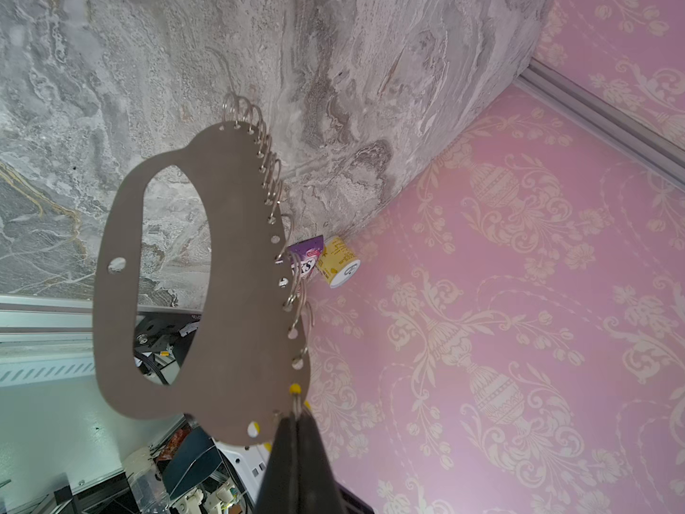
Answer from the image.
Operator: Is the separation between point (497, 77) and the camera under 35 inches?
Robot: yes
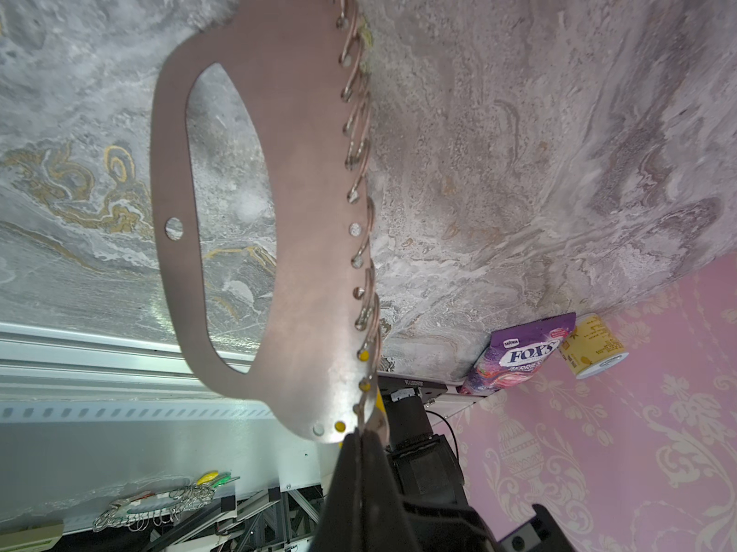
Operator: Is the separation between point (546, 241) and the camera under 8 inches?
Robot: no
